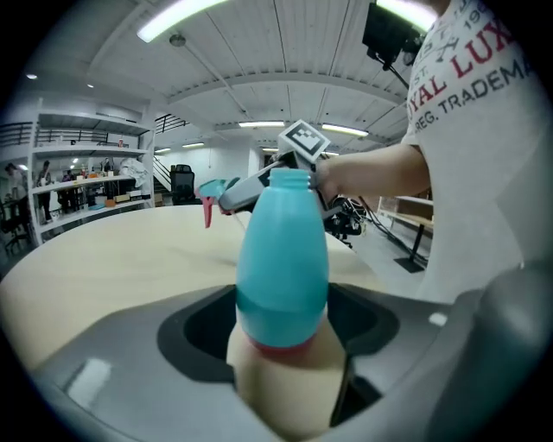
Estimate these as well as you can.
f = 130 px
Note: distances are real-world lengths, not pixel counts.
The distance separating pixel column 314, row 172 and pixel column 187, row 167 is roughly 2.9 m.
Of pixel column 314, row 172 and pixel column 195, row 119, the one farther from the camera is pixel column 195, row 119.
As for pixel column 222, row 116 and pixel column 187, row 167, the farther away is pixel column 222, row 116.
